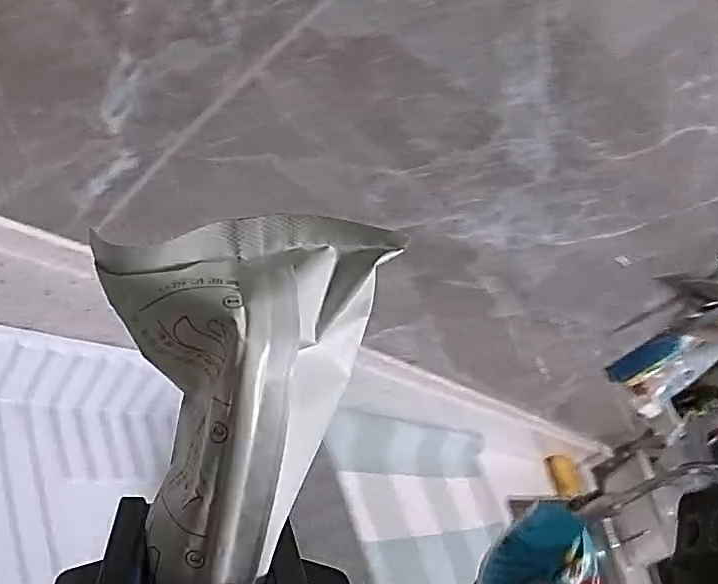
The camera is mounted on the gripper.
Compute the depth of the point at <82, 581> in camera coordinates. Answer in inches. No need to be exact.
3 inches
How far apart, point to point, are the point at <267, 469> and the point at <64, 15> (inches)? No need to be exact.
6 inches
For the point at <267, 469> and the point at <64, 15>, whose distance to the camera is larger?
The point at <64, 15>
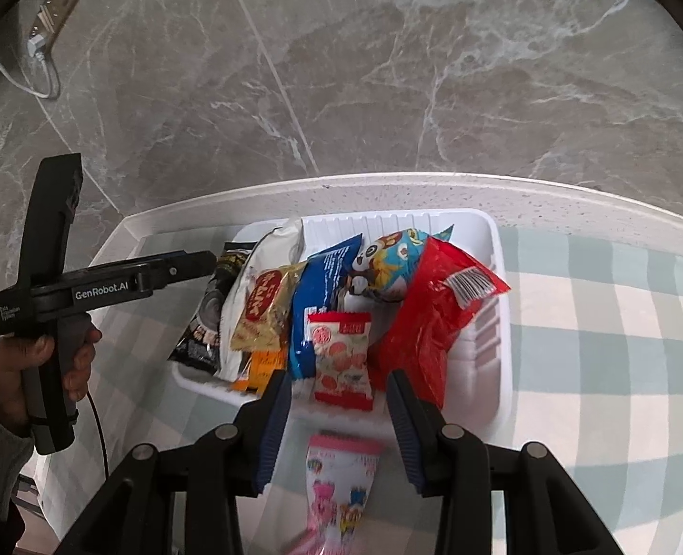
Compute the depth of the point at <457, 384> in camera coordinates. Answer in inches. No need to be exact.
7 inches
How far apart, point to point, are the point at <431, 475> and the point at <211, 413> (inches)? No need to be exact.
9 inches
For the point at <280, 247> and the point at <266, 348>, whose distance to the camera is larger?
The point at <280, 247>
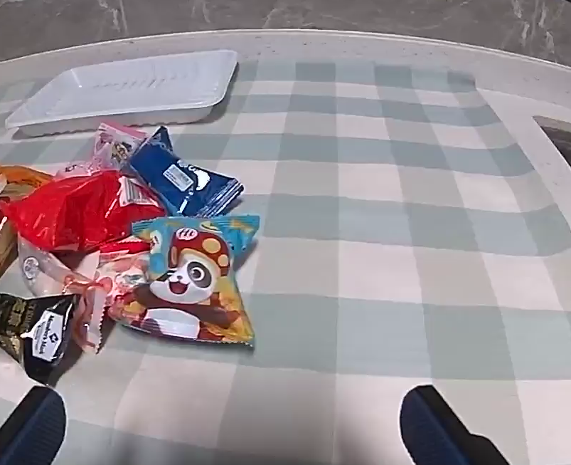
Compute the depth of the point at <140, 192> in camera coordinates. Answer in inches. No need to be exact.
12 inches
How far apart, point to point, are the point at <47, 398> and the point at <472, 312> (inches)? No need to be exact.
9 inches
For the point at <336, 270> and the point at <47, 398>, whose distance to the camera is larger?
The point at <336, 270>
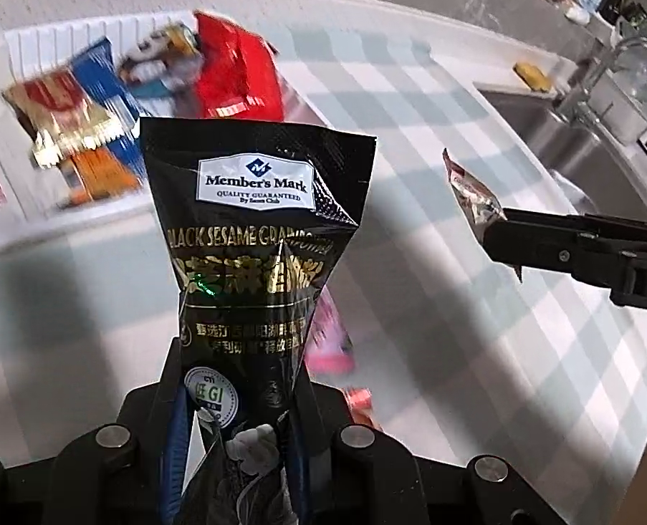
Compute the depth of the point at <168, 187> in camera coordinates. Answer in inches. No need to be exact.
3 inches
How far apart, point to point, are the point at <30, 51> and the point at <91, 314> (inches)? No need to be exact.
10 inches
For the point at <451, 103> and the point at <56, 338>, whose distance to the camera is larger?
The point at <451, 103>
